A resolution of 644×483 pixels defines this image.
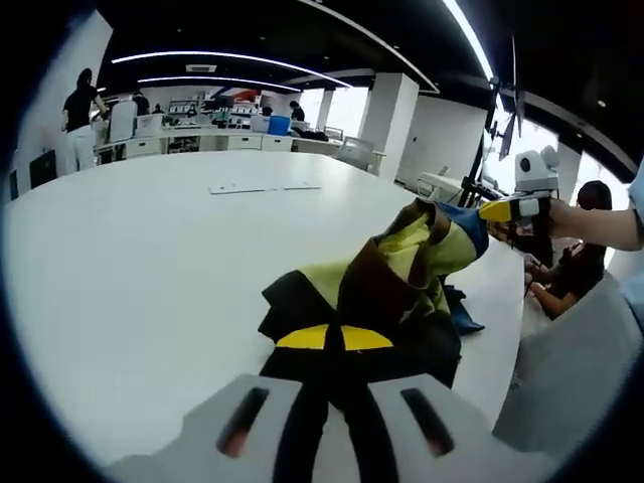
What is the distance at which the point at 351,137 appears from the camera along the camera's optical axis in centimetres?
282.0

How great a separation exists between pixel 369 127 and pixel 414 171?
4.919 feet

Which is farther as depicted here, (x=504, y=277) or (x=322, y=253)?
(x=504, y=277)

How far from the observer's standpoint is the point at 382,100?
363.6cm

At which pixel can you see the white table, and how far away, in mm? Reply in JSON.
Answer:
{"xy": [151, 272], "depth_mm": 176}

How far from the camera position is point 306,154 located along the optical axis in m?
1.127

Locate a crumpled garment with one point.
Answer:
(403, 267)

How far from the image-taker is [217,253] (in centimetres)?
24.2

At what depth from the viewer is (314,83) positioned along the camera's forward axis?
529.9cm

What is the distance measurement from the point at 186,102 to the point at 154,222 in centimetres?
646.2

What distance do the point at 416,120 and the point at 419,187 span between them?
2.573 meters

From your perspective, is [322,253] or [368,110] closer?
[322,253]

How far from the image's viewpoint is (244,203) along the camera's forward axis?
38.6cm

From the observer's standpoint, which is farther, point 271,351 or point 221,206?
point 221,206

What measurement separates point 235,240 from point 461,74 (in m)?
4.427

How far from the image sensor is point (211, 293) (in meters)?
0.185

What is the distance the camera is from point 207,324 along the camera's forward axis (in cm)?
15.3

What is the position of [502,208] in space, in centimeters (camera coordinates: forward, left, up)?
(19.8, -21.0, 3.3)

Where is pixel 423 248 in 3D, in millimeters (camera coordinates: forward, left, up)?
(159, -73, -10)

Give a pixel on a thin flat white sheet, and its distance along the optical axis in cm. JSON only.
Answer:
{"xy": [264, 187], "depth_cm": 48.6}

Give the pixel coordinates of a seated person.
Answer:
[579,262]
